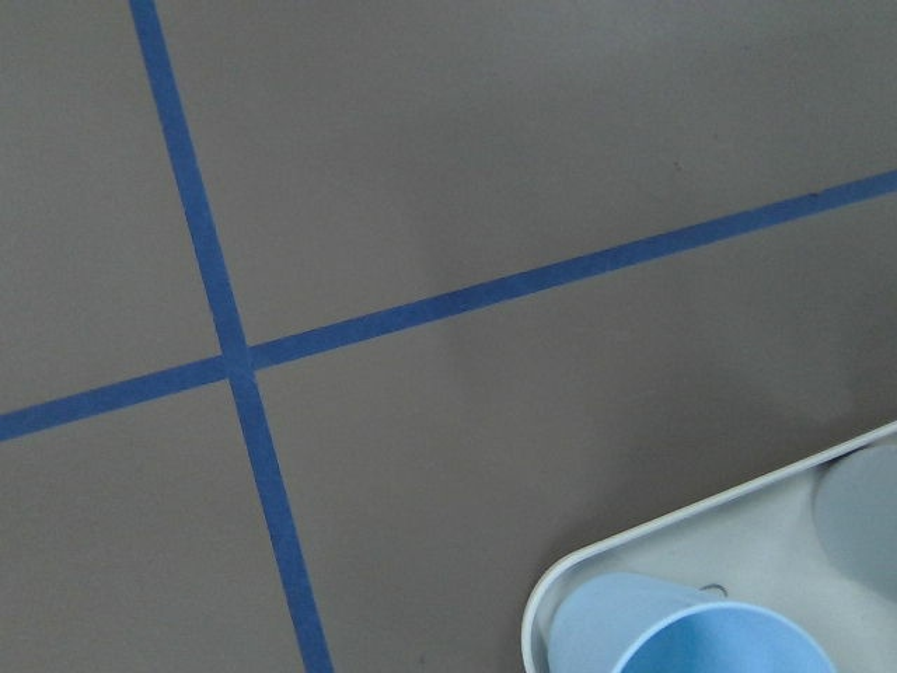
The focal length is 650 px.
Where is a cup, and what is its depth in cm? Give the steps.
Location: (627, 623)
Edge pixels: (552, 622), (792, 622)
Span in pixels = 792 - 552 = 240 px
Physical span ≈ 8.4 cm
Distance = focal length * physical span / span in pixels = 650 * 8.4 / 240 = 22.8 cm
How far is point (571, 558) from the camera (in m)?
0.252
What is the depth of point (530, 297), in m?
0.276
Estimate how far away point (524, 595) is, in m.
0.260
